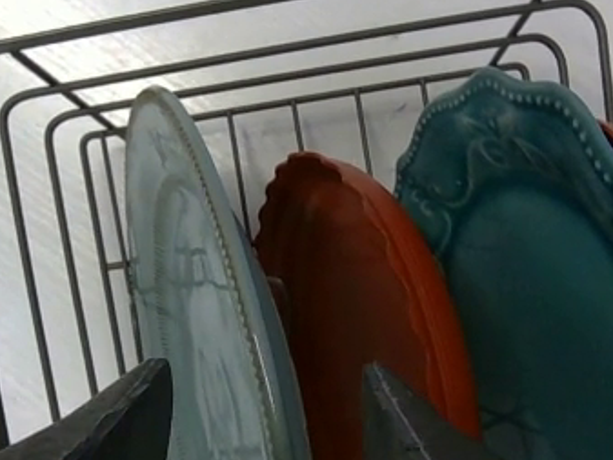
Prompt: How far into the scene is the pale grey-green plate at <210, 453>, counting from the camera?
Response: 0.266 meters

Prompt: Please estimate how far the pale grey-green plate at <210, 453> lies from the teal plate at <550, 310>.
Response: 0.135 meters

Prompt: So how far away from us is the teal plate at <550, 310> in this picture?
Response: 0.244 meters

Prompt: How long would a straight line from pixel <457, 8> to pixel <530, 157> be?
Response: 0.150 meters

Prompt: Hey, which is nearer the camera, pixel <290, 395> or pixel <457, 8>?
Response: pixel <290, 395>

